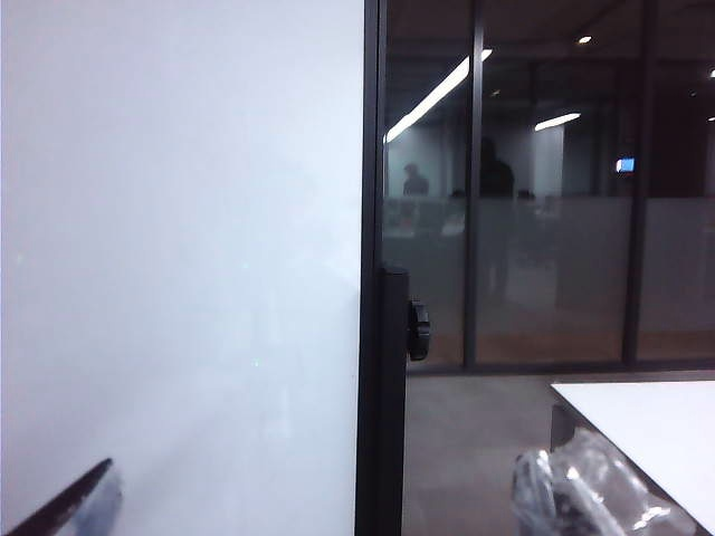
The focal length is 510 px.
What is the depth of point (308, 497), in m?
0.428
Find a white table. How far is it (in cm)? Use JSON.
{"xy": [647, 430], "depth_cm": 100.1}
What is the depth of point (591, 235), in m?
2.699
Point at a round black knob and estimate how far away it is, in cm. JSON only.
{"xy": [417, 329], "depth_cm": 41.5}
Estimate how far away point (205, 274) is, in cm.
39.1
